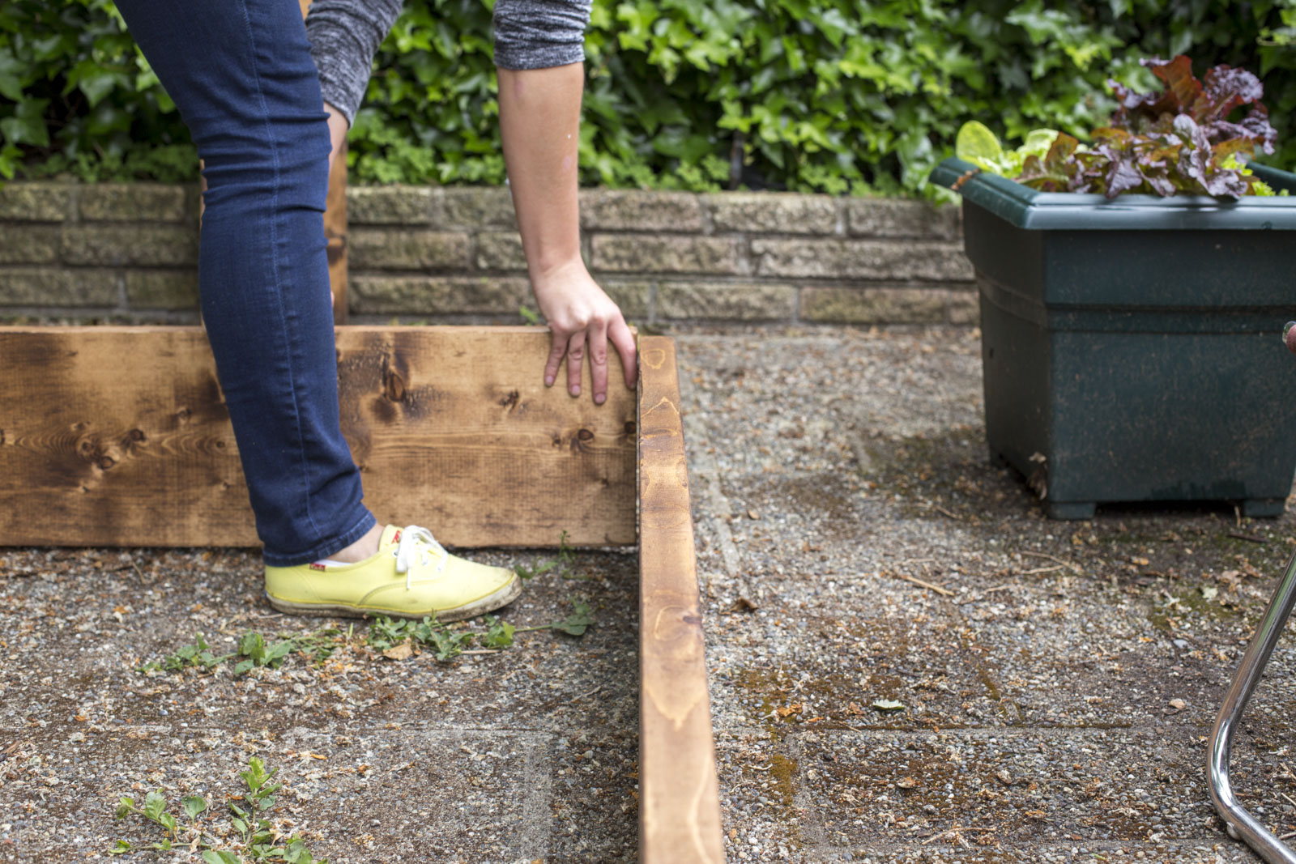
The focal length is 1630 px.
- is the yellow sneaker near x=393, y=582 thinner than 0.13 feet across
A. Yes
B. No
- B
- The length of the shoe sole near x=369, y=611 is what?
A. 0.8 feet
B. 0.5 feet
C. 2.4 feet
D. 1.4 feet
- A
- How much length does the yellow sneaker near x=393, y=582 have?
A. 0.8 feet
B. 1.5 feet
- A
